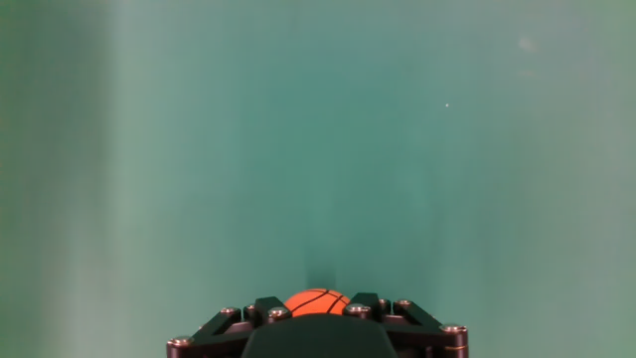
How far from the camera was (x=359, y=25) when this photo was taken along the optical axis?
292 mm

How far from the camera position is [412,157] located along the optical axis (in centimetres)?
29.1

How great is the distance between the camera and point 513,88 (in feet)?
0.94

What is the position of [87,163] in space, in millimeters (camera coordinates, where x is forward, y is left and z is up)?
(303, 157, 15)

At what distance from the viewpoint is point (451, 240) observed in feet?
0.95

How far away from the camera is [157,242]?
301 mm

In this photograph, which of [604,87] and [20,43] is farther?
[20,43]

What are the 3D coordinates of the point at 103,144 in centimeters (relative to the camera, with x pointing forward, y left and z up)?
(30.2, 14.6, 2.7)

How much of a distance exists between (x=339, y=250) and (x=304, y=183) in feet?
0.16

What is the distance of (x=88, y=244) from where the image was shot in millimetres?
303

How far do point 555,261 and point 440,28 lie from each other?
0.17 m

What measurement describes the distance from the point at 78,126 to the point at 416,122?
226 millimetres

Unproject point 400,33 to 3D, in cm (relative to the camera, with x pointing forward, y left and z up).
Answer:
(29.0, -5.1, 9.8)

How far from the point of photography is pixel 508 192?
0.29 m

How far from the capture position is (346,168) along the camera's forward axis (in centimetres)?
29.3

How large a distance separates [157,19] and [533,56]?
0.804 feet

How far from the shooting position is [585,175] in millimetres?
285

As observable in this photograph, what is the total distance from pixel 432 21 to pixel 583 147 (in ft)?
0.41

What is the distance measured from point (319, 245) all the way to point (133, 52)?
0.18 metres
